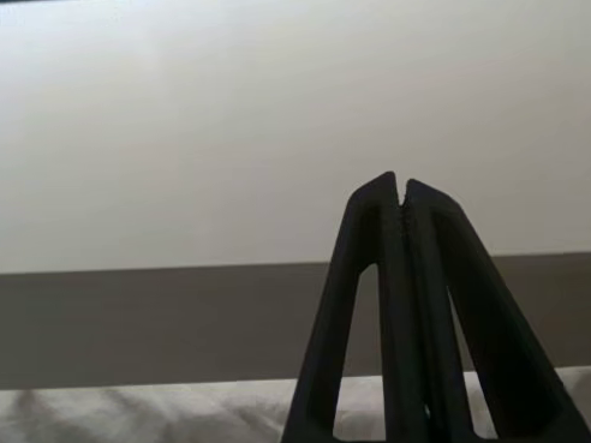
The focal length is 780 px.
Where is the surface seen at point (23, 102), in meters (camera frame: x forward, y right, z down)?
(0.478, -0.163, -0.071)

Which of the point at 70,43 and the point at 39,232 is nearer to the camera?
the point at 39,232

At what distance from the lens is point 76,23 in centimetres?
54.9

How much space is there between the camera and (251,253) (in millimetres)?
370

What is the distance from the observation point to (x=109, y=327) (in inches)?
15.53

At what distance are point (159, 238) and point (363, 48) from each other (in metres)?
0.204

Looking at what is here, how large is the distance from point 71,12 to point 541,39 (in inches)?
12.72

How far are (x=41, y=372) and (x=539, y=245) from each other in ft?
0.882

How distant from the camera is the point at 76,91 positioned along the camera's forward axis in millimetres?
482

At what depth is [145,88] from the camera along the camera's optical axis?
0.483 meters

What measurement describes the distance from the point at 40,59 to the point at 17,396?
0.326 m

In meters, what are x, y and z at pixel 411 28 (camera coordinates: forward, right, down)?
(0.523, 0.077, -0.129)

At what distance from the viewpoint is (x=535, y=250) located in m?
0.362

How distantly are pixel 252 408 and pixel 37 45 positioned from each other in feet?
1.137

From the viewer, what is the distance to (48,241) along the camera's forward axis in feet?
1.258

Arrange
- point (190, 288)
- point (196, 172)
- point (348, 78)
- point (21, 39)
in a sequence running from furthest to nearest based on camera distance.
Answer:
1. point (21, 39)
2. point (348, 78)
3. point (196, 172)
4. point (190, 288)

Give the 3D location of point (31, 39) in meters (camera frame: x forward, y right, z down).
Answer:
(0.537, -0.177, -0.122)

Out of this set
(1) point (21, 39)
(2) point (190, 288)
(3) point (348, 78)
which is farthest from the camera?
(1) point (21, 39)

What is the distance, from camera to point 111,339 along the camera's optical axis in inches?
15.85

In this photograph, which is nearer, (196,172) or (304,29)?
(196,172)

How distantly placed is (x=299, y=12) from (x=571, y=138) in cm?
21.6

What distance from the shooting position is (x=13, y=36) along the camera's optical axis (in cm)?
53.8

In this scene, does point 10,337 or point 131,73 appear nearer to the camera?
point 10,337
